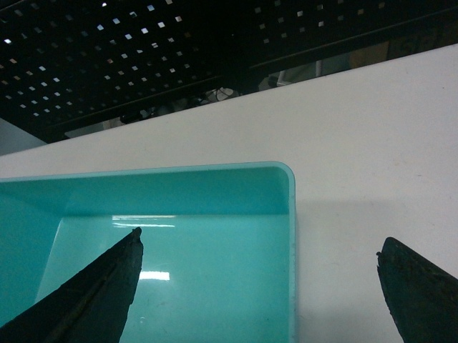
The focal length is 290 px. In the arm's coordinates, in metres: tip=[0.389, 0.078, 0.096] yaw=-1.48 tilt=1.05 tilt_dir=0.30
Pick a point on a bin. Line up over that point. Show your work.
Bin: at (243, 243)
Where the gripper would land: (295, 275)
Error right in the image ≈ -0.061 m
Error up in the image ≈ 0.047 m
Image right, in the arm's axes = (cos(yaw), sin(yaw)) = (cos(-1.48), sin(-1.48)) = (0.091, -0.996)
Image up, in the arm's axes = (-sin(yaw), cos(yaw)) = (0.996, 0.091)
Move = error right * image right + error up * image up = -0.061 * (0.091, -0.996) + 0.047 * (0.996, 0.091) = (0.041, 0.065) m
Target = tip + move = (0.389, 0.078) + (0.041, 0.065) = (0.430, 0.143) m
Distance to move = sqrt(0.041^2 + 0.065^2) = 0.077 m
Lined up to begin with (within 0.02 m)? 0.077 >= 0.02, so no
